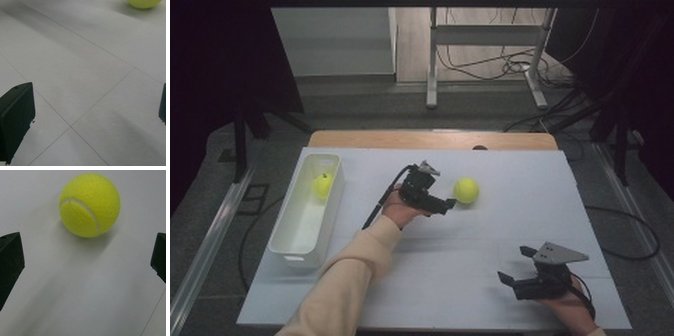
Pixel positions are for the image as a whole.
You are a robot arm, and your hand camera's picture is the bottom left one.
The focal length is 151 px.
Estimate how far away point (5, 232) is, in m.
0.177
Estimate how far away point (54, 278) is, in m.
0.160
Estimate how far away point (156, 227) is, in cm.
21.1
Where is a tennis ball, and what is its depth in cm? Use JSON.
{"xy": [89, 205], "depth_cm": 13.7}
